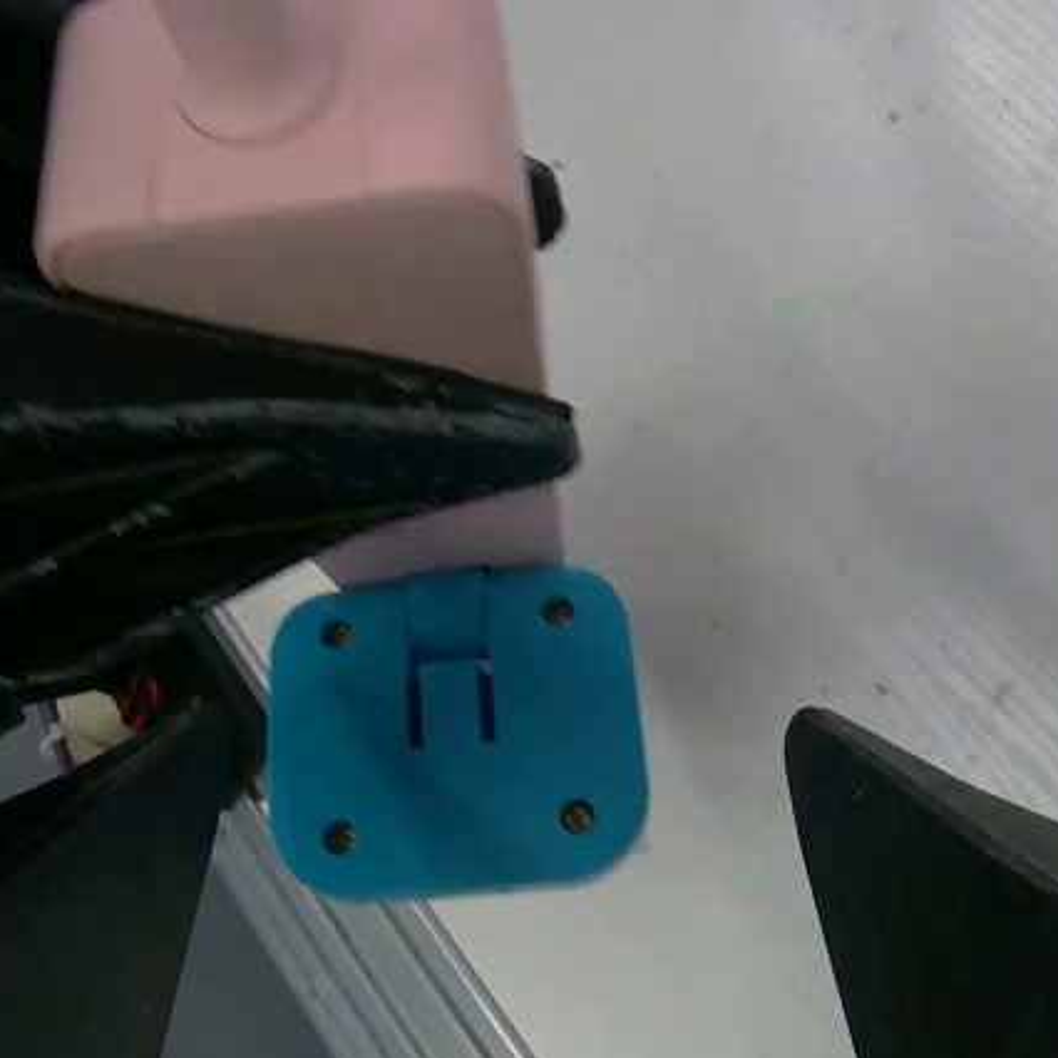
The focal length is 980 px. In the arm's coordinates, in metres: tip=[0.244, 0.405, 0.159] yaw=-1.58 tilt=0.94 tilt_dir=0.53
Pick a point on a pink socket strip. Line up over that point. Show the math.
Pink socket strip: at (304, 175)
Going straight down, the gripper lands at: (556, 712)
Offset right in the picture ≈ 0.024 m (as if seen from straight overhead; perspective puts the point's pixel left of the landing spot)
Offset up in the picture ≈ 0.061 m
Picture right, in the arm's axes = (cos(yaw), sin(yaw)) = (cos(-1.58), sin(-1.58)) = (-0.009, -1.000)
Picture up, in the arm's axes = (-sin(yaw), cos(yaw)) = (1.000, -0.009)
Move = offset right · picture right + offset up · picture up = 0.024 · (-0.009, -1.000) + 0.061 · (1.000, -0.009) = (0.061, -0.025) m
Target = tip + move = (0.244, 0.405) + (0.061, -0.025) = (0.305, 0.380) m
Distance to move = √(0.061² + (-0.025)²) = 0.066 m
Already lined up (within 0.02 m)? 0.066 ≥ 0.02, so no
